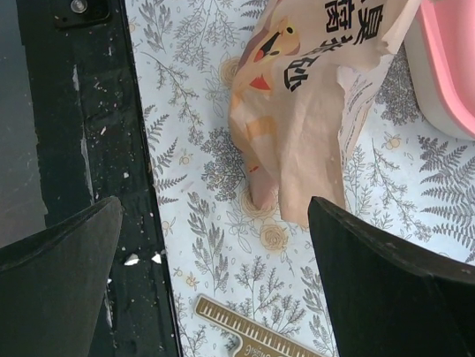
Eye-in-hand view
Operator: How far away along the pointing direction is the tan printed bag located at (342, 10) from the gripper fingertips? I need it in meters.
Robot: 0.139
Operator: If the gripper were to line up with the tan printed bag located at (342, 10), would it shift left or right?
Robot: right
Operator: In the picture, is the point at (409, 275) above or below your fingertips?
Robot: below
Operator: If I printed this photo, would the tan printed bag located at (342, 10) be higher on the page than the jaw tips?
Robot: yes
